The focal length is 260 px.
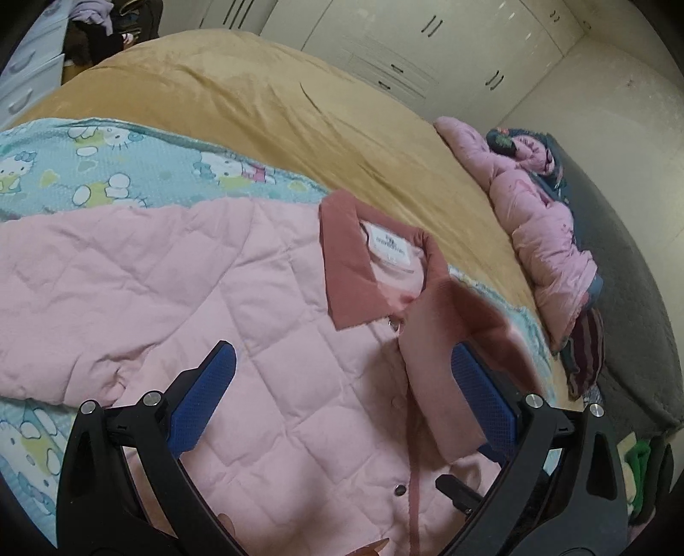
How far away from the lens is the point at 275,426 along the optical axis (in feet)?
0.610

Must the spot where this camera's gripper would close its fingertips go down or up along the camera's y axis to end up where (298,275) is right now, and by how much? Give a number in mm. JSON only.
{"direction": "up", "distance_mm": 31}

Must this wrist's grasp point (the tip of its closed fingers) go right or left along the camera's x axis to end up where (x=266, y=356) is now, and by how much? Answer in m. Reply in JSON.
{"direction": "left", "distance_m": 0.065}

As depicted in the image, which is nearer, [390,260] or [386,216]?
[390,260]

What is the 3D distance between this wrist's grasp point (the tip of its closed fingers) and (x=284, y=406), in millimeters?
117

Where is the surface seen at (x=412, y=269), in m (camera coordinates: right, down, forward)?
(0.105, -0.004, 0.383)

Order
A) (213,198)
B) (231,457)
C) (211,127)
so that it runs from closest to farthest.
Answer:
(231,457) → (213,198) → (211,127)

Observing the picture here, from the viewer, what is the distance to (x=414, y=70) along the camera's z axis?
176.6 centimetres

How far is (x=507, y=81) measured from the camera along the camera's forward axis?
166.8cm

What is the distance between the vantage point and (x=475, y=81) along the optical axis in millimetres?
1753

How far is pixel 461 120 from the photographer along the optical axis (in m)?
2.131

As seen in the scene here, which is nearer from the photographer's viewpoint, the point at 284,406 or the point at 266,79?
the point at 284,406

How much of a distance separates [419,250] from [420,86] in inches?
90.44

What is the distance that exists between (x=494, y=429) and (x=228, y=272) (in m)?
0.227

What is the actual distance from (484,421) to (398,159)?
0.715 metres

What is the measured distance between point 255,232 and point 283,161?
0.632 feet

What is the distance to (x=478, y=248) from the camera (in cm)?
65.1

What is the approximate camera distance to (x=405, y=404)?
0.847 feet

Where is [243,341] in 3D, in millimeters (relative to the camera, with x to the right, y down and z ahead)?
(-84, 59, 207)

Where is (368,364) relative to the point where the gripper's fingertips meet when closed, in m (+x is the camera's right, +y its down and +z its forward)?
(0.028, 0.061, 0.131)

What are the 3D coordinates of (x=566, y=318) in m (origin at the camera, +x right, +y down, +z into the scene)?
(0.690, 0.143, 0.581)

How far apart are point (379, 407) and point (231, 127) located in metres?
0.478

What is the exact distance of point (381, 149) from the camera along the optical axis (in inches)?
25.84

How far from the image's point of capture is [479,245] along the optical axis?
66.7 centimetres

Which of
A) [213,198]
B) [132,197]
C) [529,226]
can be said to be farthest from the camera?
[529,226]

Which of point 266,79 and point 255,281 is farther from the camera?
point 266,79

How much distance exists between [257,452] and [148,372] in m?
0.103
